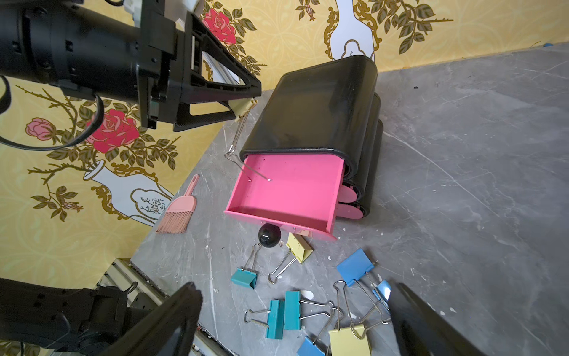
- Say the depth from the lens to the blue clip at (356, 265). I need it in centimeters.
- Approximately 31.6 cm.
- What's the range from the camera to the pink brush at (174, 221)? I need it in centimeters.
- Approximately 58.3 cm.
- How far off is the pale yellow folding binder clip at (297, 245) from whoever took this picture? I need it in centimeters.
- Approximately 37.2 cm.
